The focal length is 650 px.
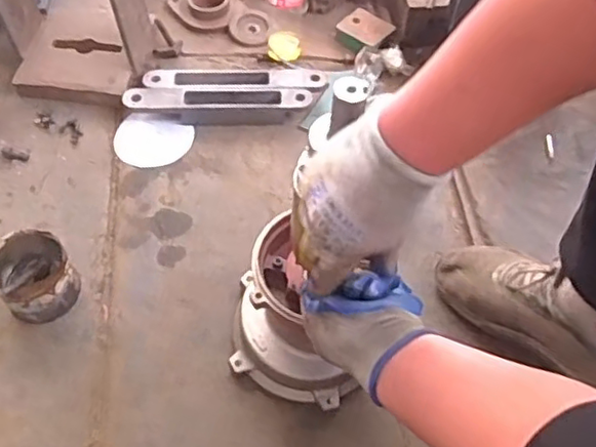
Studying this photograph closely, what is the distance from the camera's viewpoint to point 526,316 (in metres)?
0.79

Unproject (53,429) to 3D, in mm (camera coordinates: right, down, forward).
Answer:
(-297, 251, 781)

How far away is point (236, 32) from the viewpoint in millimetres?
1179

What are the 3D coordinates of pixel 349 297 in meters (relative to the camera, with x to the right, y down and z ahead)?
(0.046, 0.067, 0.587)

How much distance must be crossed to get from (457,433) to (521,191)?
2.090 ft

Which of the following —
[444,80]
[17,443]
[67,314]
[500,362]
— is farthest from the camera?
[67,314]

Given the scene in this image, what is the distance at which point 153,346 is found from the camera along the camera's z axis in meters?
0.85

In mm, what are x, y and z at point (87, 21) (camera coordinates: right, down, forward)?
(-370, -357, 1131)

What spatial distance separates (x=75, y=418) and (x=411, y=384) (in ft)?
1.60

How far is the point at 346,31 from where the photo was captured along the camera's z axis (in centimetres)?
116.2

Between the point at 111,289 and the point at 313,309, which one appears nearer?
the point at 313,309

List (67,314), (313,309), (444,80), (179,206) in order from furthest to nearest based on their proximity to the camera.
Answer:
(179,206) → (67,314) → (313,309) → (444,80)

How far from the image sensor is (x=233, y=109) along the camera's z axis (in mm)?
1038

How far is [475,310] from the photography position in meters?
0.85

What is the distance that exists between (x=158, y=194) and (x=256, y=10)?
43.2 centimetres

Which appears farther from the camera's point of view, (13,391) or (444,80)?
(13,391)

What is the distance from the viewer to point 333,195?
1.576 feet

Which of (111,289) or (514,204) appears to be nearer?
(111,289)

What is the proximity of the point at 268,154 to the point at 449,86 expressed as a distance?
2.165 ft

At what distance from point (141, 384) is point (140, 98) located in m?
0.46

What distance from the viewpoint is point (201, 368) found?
0.83m

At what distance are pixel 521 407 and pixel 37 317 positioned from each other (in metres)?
0.65

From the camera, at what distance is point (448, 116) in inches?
16.01
